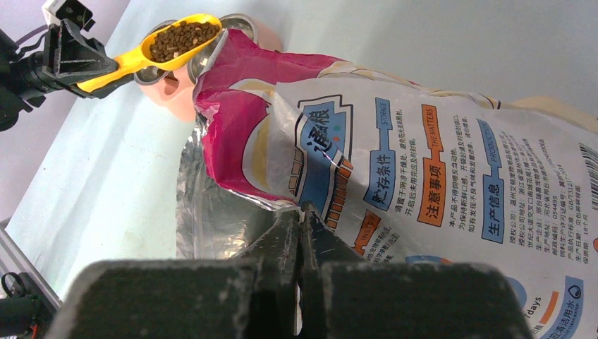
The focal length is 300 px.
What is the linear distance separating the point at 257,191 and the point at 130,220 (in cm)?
48.3

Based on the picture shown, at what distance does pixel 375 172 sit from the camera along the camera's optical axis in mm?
141

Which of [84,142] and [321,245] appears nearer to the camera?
[321,245]

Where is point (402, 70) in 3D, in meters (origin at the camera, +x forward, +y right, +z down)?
(0.389, 0.129, -0.127)

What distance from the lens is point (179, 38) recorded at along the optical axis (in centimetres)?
43.7

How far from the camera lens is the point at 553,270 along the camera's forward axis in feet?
0.493

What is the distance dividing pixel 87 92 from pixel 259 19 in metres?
0.302

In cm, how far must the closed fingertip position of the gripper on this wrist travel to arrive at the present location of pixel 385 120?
6.2

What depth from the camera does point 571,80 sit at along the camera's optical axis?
0.306 m

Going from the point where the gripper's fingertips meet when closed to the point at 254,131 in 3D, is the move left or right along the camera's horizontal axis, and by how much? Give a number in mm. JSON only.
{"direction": "left", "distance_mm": 21}

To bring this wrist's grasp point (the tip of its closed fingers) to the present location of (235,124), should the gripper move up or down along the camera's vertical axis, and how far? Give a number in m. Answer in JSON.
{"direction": "up", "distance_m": 0.038}

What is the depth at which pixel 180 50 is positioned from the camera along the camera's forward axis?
0.435 metres

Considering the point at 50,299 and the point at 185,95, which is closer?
the point at 185,95

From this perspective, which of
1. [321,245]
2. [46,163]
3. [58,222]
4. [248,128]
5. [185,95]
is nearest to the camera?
[321,245]

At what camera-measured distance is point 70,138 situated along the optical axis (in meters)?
0.690

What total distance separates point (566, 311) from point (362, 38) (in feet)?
1.255

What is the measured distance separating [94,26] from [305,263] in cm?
91.5

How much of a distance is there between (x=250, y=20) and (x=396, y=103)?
38.2cm

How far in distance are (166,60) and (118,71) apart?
75 millimetres

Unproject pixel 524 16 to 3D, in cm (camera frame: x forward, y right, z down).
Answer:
(34.4, 25.5, -17.6)

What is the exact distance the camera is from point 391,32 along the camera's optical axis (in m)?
0.412

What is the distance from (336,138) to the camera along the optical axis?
14.3 cm

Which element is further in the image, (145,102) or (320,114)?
(145,102)

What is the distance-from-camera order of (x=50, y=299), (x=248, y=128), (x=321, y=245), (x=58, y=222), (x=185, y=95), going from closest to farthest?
1. (x=321, y=245)
2. (x=248, y=128)
3. (x=185, y=95)
4. (x=50, y=299)
5. (x=58, y=222)

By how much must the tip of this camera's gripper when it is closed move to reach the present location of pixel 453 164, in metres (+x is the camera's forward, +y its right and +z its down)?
(0.003, 0.077, -0.020)

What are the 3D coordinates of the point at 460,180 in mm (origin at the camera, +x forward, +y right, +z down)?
(150, 79, 5)

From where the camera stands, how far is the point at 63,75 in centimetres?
42.0
